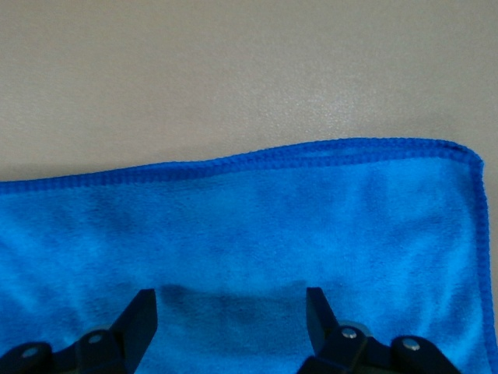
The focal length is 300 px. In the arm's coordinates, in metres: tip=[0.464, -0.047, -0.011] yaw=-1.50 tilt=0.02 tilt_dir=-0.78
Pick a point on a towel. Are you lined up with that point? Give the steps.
Towel: pixel (372, 221)
Where the gripper would land: (231, 297)
Gap right in the picture ≈ 0.072 m
Gap up in the picture ≈ 0.043 m
Picture right, in the arm's axes = (cos(yaw), sin(yaw)) = (cos(-1.50), sin(-1.50)) = (0.071, -0.997)
Picture up, in the arm's axes = (-sin(yaw), cos(yaw)) = (0.997, 0.071)
Move = gap right × picture right + gap up × picture up = 0.072 × (0.071, -0.997) + 0.043 × (0.997, 0.071) = (0.048, -0.069) m
Target = tip + move = (0.464, -0.047) + (0.048, -0.069) = (0.512, -0.116) m
Distance to move = √(0.048² + (-0.069)²) = 0.084 m
Lined up (within 0.02 m)? 0.084 ≥ 0.02, so no
